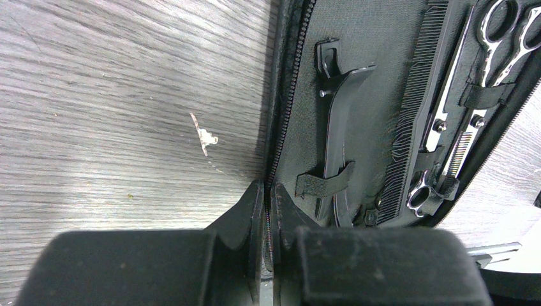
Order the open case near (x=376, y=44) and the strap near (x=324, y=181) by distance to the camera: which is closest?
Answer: The nearer one is the open case.
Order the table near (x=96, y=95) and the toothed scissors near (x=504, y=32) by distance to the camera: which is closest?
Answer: The nearer one is the table.
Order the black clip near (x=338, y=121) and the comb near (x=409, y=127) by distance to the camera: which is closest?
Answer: The nearer one is the black clip.
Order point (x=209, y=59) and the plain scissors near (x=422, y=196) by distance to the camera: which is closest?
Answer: The nearer one is point (x=209, y=59).
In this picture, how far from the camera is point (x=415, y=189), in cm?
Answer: Maybe 21.3 centimeters.
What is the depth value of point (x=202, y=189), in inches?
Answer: Estimated at 5.5 inches.
